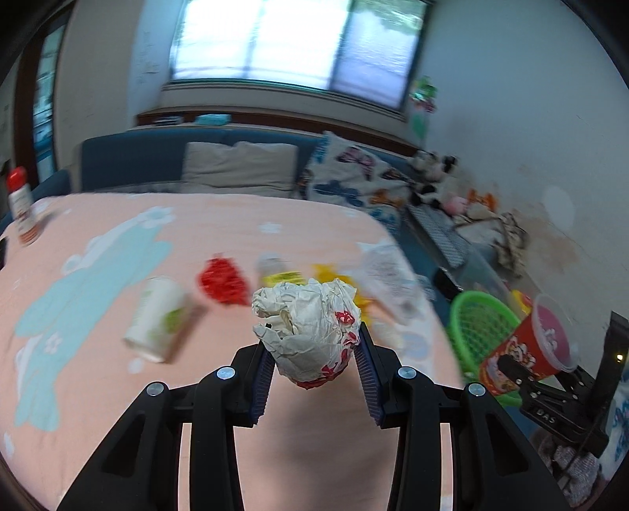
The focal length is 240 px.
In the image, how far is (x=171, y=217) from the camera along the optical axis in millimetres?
442

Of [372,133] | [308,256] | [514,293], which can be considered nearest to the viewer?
[308,256]

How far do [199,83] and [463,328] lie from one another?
2.178 m

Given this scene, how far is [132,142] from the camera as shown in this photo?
93.9 cm

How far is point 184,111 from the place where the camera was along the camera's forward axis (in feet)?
3.750

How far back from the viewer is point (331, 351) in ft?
0.288

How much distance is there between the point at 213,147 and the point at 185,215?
0.799 m

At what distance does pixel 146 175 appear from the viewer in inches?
40.99

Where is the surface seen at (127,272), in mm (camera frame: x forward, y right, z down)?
(307, -301, 8)

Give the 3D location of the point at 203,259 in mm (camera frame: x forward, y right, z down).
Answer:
(370, -181, -13)

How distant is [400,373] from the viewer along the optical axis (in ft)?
0.239

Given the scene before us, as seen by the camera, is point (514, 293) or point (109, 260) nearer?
point (109, 260)

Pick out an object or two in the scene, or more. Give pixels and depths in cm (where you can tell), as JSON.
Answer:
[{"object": "clear plastic bag", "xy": [387, 275]}, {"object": "pink bed", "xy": [98, 353]}, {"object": "yellow-labelled bottle", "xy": [277, 271], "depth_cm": 32.2}, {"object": "white cylindrical container", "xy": [157, 318], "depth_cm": 21.2}, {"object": "red-capped bottle", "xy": [22, 204]}, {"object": "red crumpled wrapper", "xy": [224, 280], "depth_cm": 28.6}]

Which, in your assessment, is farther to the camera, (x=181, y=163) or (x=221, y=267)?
(x=181, y=163)

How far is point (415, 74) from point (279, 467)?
2.480 meters

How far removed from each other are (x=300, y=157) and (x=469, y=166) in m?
0.964

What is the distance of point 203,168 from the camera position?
1045 millimetres

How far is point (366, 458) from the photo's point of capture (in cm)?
19.1
